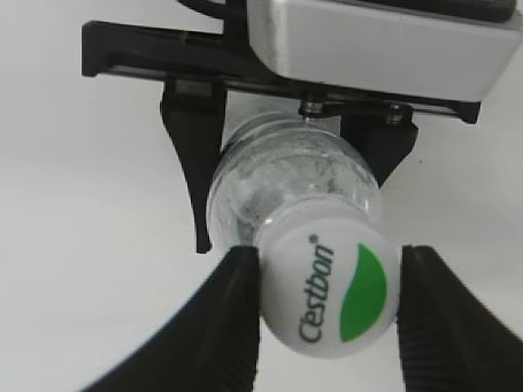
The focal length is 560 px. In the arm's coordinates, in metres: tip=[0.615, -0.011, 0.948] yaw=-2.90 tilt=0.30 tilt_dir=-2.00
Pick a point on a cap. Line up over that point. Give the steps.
Cap: pixel (331, 286)
Spot straight below the gripper: (331, 288)
Gap right in the image ≈ -0.003 m
Gap up in the image ≈ 0.008 m
Image right, in the arm's axes = (cos(yaw), sin(yaw)) = (cos(-2.90), sin(-2.90)) = (-0.971, -0.239)
Image up, in the arm's axes = (-sin(yaw), cos(yaw)) = (0.239, -0.971)
Move = gap right × image right + gap up × image up = -0.003 × (-0.971, -0.239) + 0.008 × (0.239, -0.971) = (0.005, -0.007) m
Target = tip + move = (0.615, -0.011) + (0.005, -0.007) = (0.620, -0.018) m
Distance to move = √(0.005² + (-0.007)²) = 0.009 m
Lined up already (within 0.02 m)? 0.009 < 0.02, so yes
